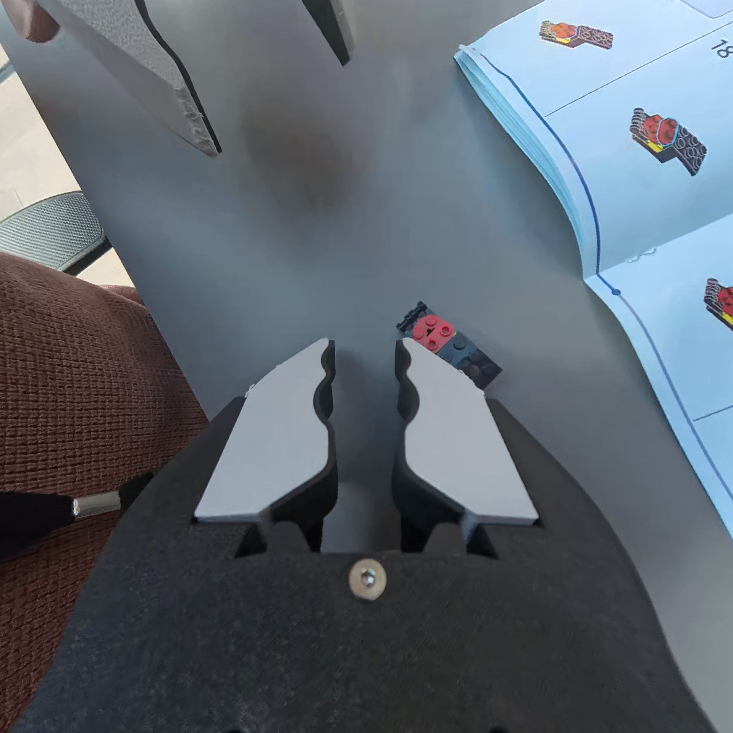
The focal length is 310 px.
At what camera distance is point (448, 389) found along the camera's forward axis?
3.83 inches

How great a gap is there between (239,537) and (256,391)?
0.148 ft

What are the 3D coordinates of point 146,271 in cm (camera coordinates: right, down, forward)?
(-12.4, -5.4, 17.3)

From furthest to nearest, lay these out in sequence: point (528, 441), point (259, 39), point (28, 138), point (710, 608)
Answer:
point (28, 138) > point (259, 39) > point (710, 608) > point (528, 441)

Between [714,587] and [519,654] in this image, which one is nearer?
[519,654]

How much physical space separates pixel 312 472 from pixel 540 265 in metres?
0.135

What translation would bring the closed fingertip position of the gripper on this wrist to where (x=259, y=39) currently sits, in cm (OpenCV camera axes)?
(-6.0, -17.6, 3.1)

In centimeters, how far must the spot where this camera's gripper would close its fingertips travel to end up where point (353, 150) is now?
10.3

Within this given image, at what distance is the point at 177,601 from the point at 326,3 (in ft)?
0.543

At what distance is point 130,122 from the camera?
0.184m

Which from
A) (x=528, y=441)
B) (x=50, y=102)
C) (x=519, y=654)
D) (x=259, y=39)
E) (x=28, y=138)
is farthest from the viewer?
(x=28, y=138)

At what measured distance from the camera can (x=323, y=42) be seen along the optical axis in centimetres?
16.8

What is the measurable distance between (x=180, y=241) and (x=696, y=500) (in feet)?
0.883

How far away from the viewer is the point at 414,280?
0.149 metres

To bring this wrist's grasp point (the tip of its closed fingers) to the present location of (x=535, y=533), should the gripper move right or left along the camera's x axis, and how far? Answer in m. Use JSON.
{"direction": "right", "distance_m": 0.034}

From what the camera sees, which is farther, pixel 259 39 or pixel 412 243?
pixel 259 39

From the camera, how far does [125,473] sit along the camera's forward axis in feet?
0.497

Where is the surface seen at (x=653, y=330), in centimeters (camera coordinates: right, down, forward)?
(11.7, -1.5, 12.5)

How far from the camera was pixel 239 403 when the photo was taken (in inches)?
3.54

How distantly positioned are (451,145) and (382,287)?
78 millimetres

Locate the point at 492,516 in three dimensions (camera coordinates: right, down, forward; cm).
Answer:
(2.6, 3.1, 6.3)

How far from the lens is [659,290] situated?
0.127 meters

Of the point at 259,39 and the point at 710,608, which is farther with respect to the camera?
the point at 259,39

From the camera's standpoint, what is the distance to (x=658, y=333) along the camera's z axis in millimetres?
125

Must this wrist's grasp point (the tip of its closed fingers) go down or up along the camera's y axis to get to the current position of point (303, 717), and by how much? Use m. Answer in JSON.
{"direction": "down", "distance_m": 0.052}

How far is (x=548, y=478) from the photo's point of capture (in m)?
0.070
